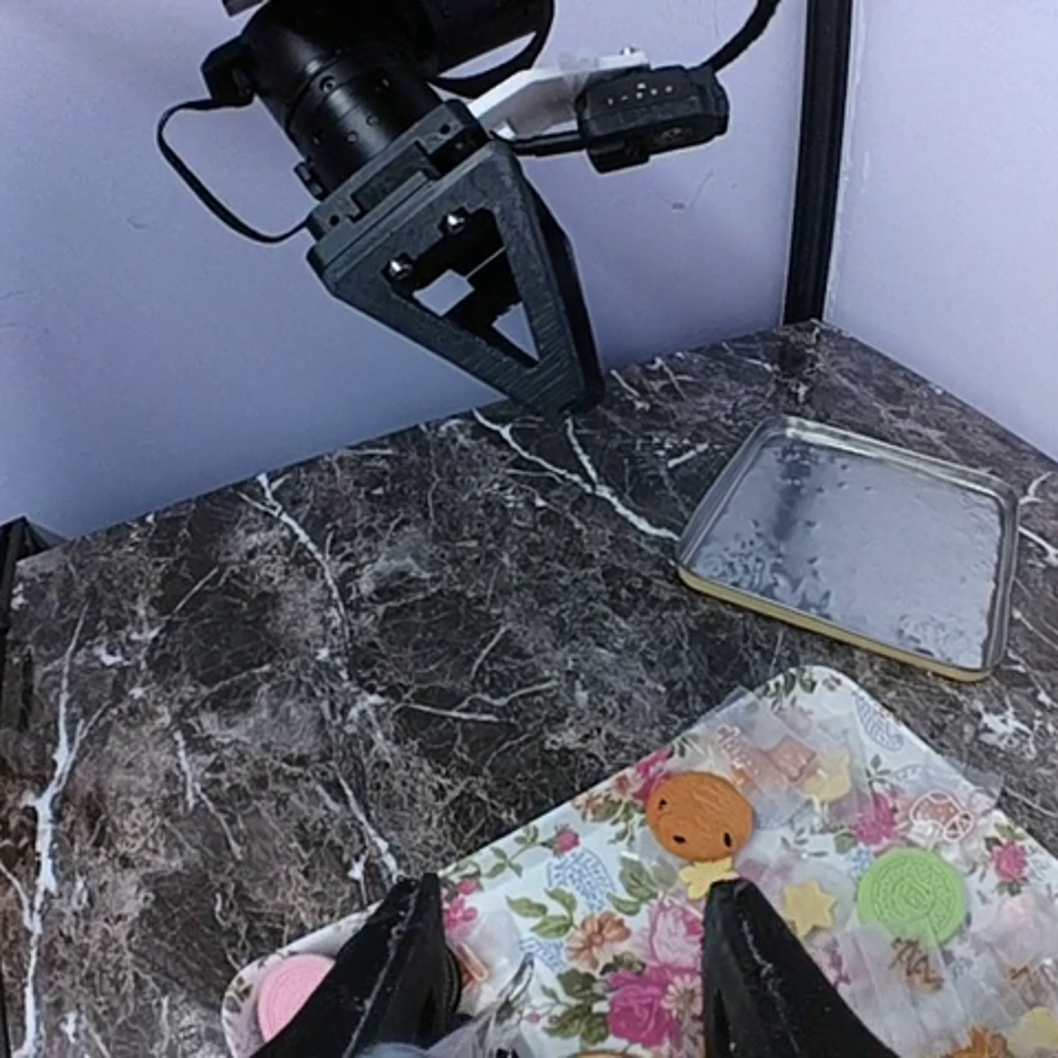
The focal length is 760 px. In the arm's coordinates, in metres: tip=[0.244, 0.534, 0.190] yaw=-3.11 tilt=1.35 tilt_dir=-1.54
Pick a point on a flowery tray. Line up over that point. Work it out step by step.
Flowery tray: pixel (580, 891)
Spot straight below the gripper: below the image
Offset right in the image ≈ 0.002 m
Offset up in the image ≈ 0.083 m
Image right, in the arm's axes = (cos(yaw), sin(yaw)) = (cos(-3.11), sin(-3.11)) = (-1.000, -0.032)
Image up, in the arm's axes = (-sin(yaw), cos(yaw)) = (0.032, -1.000)
Move = offset right × image right + offset up × image up = 0.002 × (-1.000, -0.032) + 0.083 × (0.032, -1.000) = (0.001, -0.083) m
Goal = tip + move = (0.244, 0.534) + (0.001, -0.083) = (0.245, 0.451) m
Length of the move = √(0.001² + (-0.083)²) = 0.083 m
Lined up to begin with (within 0.02 m)? 0.083 ≥ 0.02, so no
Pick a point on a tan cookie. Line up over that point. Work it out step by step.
Tan cookie: pixel (697, 814)
Spot straight below the gripper: below the image
Offset right in the image ≈ 0.048 m
Offset up in the image ≈ 0.111 m
Image right, in the arm's axes = (cos(yaw), sin(yaw)) = (cos(-3.11), sin(-3.11)) = (-1.000, -0.032)
Image up, in the arm's axes = (-sin(yaw), cos(yaw)) = (0.032, -1.000)
Move = offset right × image right + offset up × image up = 0.048 × (-1.000, -0.032) + 0.111 × (0.032, -1.000) = (-0.044, -0.113) m
Goal = tip + move = (0.244, 0.534) + (-0.044, -0.113) = (0.200, 0.421) m
Length of the move = √((-0.044)² + (-0.113)²) = 0.121 m
Lined up to begin with (within 0.02 m)? 0.121 ≥ 0.02, so no
